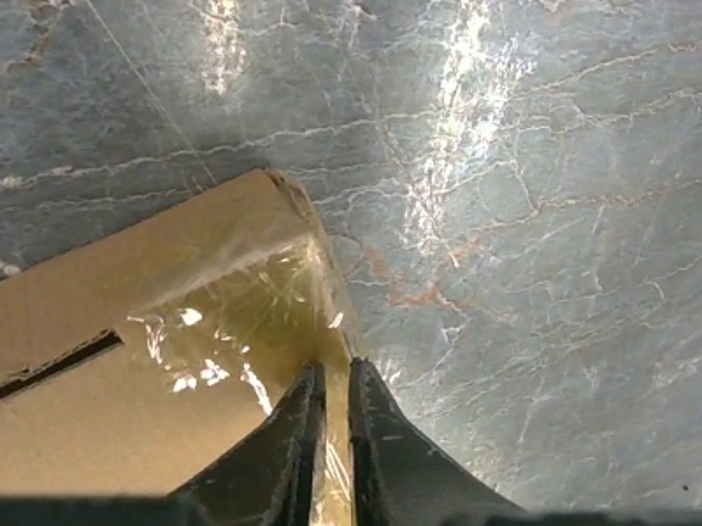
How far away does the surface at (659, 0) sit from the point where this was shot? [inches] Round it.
7 inches
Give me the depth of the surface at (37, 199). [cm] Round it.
14 centimeters
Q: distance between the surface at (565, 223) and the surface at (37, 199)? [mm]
144 millimeters
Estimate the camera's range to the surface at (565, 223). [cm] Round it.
21 centimeters
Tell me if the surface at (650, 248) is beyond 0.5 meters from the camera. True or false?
False
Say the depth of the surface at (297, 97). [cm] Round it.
15 centimeters
